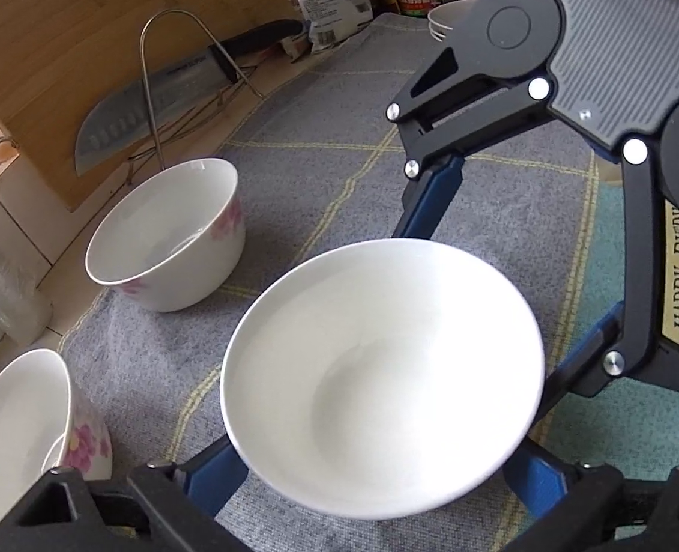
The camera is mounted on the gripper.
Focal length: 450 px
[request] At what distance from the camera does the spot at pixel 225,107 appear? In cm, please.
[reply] 47.9
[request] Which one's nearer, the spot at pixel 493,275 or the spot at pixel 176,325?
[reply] spot at pixel 493,275
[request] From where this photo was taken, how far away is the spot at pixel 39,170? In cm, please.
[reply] 28.7
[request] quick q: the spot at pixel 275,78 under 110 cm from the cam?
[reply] yep
